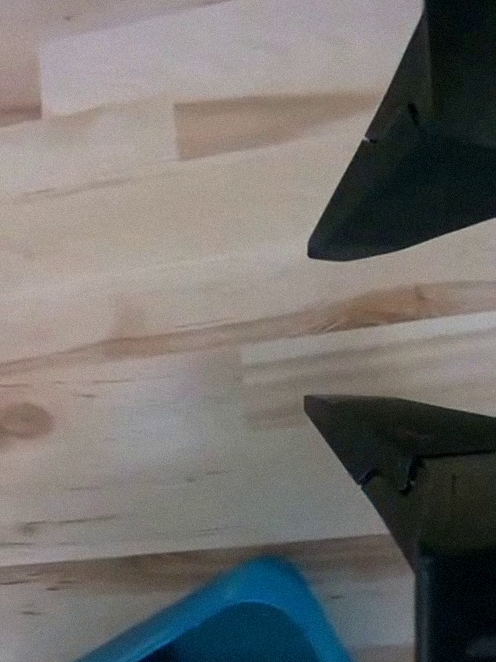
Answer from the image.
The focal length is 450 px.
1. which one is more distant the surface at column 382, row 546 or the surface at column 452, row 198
the surface at column 382, row 546
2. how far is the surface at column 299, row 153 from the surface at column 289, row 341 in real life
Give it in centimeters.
9.0 centimeters
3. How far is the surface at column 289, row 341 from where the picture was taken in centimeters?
20.2 centimeters
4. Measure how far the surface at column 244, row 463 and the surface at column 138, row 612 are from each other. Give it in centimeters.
8.1 centimeters
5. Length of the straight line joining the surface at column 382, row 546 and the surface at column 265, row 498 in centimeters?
5.3 centimeters
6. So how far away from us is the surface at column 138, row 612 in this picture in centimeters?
18.9 centimeters
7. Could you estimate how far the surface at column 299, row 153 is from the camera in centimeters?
21.7 centimeters
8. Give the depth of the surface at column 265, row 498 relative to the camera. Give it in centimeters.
19.1 centimeters
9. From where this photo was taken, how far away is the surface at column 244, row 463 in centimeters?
19.5 centimeters
